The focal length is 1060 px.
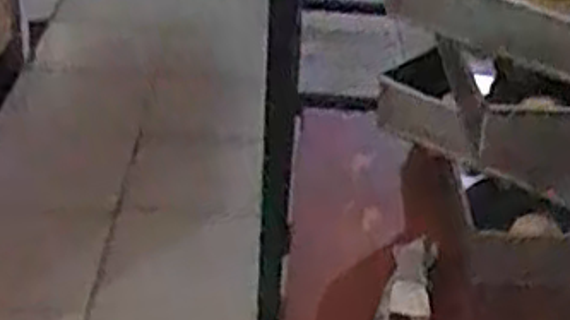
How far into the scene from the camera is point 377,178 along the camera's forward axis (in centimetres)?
123.2

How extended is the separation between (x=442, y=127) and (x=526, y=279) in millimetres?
223

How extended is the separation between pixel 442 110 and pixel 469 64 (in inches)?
2.75

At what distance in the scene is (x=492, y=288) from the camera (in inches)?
40.75

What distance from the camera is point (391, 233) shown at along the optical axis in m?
1.14

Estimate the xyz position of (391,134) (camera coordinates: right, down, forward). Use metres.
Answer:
(0.119, -0.029, 1.195)

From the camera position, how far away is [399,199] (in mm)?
1135

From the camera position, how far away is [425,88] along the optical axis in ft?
3.80

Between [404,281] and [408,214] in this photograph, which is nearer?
[404,281]

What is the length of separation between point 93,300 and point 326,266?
3.931 feet

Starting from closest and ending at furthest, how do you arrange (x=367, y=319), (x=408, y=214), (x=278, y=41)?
(x=367, y=319)
(x=408, y=214)
(x=278, y=41)

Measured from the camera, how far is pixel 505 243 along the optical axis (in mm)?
1053

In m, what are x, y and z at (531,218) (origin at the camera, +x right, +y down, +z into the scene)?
(0.250, 0.060, 1.062)

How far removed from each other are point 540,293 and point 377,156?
0.28 metres

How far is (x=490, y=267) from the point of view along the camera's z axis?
41.16 inches

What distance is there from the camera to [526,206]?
3.490 ft

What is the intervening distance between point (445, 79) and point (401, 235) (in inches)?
6.97

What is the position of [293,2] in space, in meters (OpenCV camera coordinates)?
(0.017, -0.298, 2.020)

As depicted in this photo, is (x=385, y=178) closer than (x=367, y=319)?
No

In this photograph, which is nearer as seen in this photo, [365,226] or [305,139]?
[365,226]

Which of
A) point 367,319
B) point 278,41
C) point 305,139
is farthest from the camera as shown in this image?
point 278,41

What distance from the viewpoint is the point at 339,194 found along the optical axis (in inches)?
50.03

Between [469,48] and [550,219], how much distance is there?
20.5 cm
